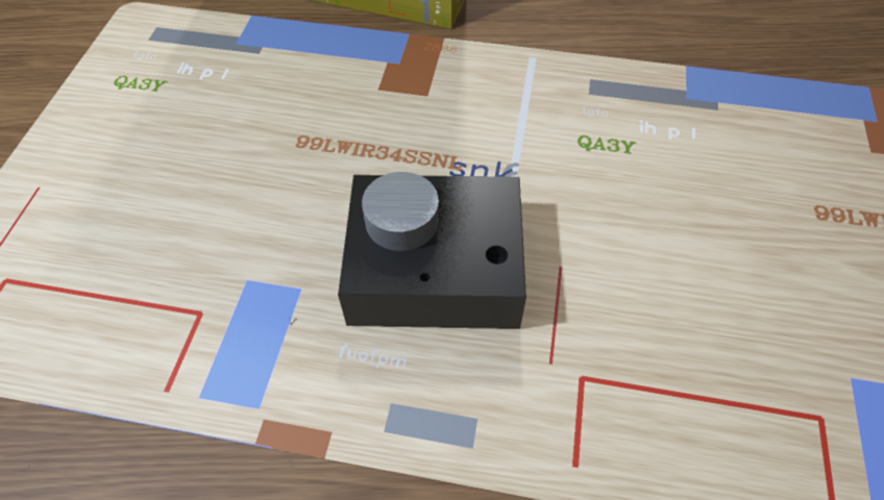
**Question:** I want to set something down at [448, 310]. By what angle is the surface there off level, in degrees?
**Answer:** Around 90°

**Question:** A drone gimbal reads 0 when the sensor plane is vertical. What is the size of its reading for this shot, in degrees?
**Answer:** Around 56°

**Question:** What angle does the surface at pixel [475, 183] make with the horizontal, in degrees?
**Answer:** Around 0°

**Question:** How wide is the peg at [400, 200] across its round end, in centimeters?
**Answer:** Around 3 cm

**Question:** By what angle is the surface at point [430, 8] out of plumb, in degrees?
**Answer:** Around 0°

